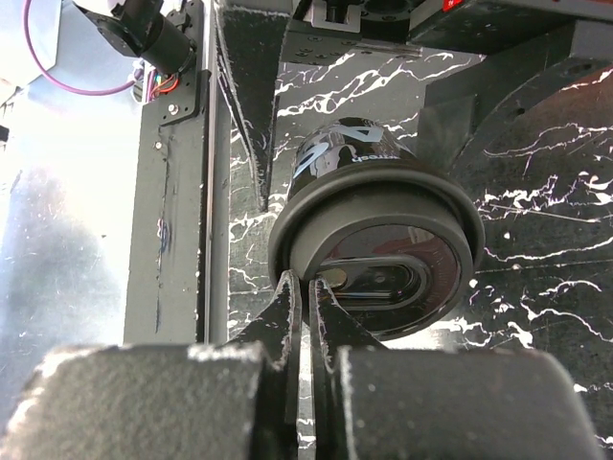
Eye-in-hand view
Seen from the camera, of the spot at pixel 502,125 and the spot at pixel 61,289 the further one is the spot at pixel 61,289.
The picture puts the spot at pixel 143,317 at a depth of 46.8 centimetres.
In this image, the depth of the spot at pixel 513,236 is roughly 31.2 centimetres.
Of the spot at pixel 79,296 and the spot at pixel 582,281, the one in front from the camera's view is the spot at pixel 582,281.
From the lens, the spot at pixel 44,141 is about 67.4 centimetres away.
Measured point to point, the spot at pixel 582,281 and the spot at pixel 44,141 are 82.0 centimetres apart.
